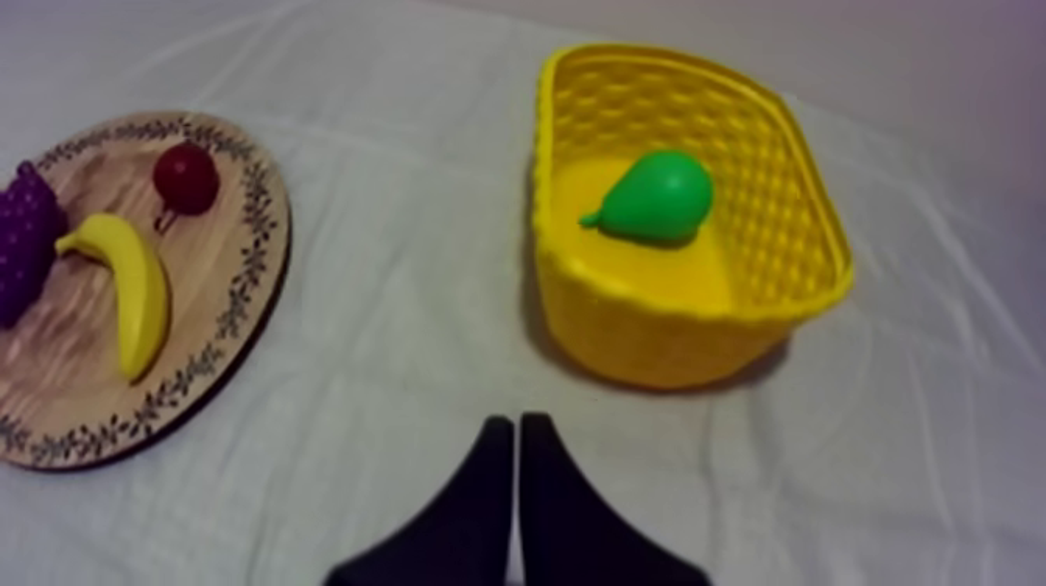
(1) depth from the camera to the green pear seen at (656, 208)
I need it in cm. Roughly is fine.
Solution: Its depth is about 39 cm.
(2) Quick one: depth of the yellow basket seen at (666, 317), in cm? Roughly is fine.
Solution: Estimated at 27 cm.
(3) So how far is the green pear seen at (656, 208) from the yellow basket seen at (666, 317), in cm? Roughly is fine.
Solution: roughly 15 cm
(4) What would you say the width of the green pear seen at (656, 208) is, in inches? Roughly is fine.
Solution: About 3 in, judging by the image.
